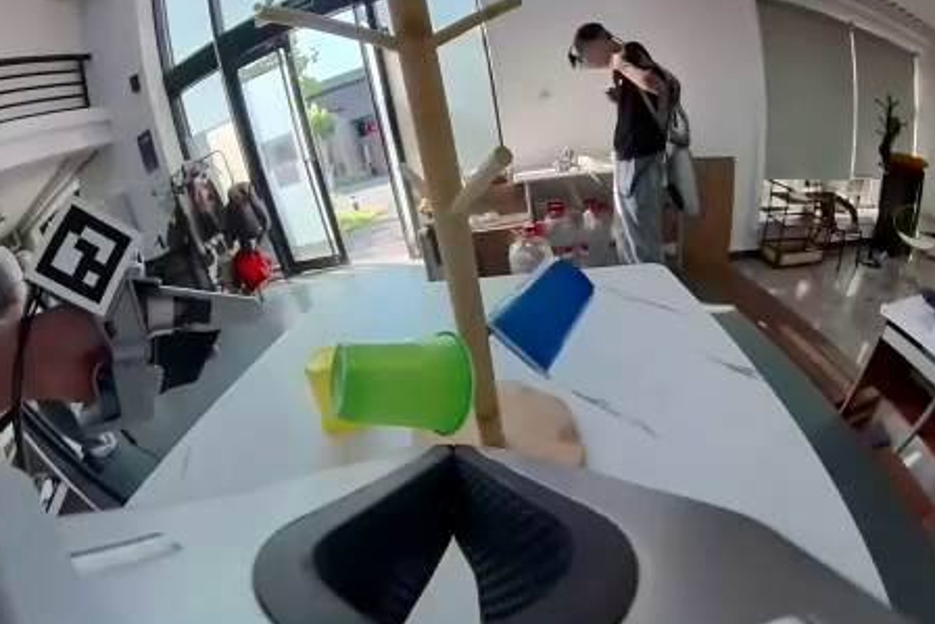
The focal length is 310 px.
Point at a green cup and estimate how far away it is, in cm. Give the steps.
Location: (395, 382)
Edges: (401, 341), (401, 426)
Size in pixels = 426 - 341 = 85 px
Real size ≈ 5.2 cm
Depth = focal length * real size / size in pixels = 310 * 5.2 / 85 = 19.0 cm
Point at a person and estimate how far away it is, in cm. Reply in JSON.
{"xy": [637, 142], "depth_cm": 138.1}
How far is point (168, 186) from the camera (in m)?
2.666
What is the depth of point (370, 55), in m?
2.344
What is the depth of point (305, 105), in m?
2.640
